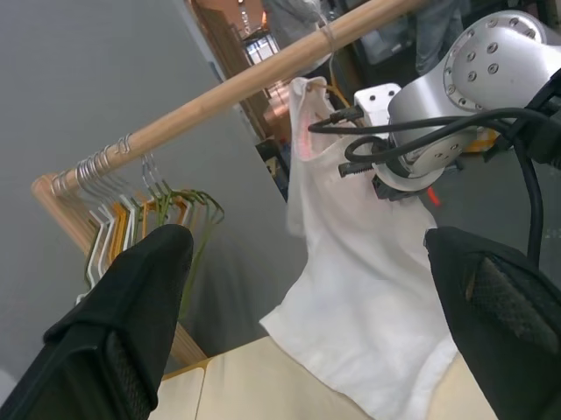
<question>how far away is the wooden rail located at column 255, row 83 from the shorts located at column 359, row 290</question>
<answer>The direct distance between the shorts located at column 359, row 290 and the wooden rail located at column 255, row 83 works out to 25.8 cm.</answer>
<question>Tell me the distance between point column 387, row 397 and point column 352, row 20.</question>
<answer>The distance from point column 387, row 397 to point column 352, row 20 is 35.3 cm.</answer>
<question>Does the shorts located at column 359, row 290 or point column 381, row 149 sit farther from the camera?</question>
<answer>Between the shorts located at column 359, row 290 and point column 381, row 149, the one lying at greater depth is the shorts located at column 359, row 290.</answer>
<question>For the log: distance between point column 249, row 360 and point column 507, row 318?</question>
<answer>Point column 249, row 360 and point column 507, row 318 sit about 45.3 cm from each other.</answer>
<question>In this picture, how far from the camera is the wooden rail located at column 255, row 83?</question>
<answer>From the lens, the wooden rail located at column 255, row 83 is about 34.7 cm away.</answer>
